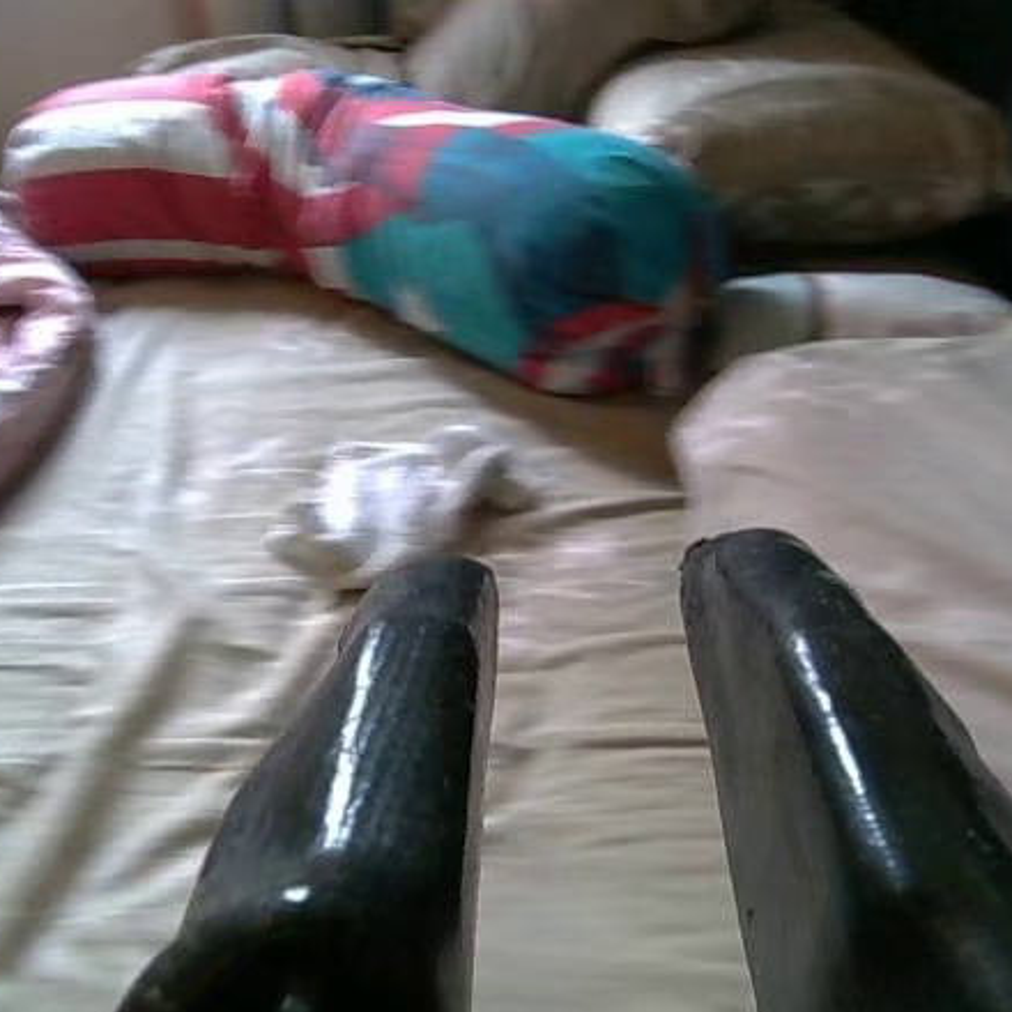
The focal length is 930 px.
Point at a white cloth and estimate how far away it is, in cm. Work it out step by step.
Pixel: (382, 504)
Edge pixels: (274, 553), (504, 444)
Apparent size = √((504 - 274)² + (553 - 444)²) = 255 px
Real size ≈ 18.9 cm
Distance from the camera = focal length × real size / apparent size = 930 × 18.9 / 255 = 68.9 cm
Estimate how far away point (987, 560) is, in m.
0.436
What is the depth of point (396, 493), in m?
0.699
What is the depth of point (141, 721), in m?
0.554
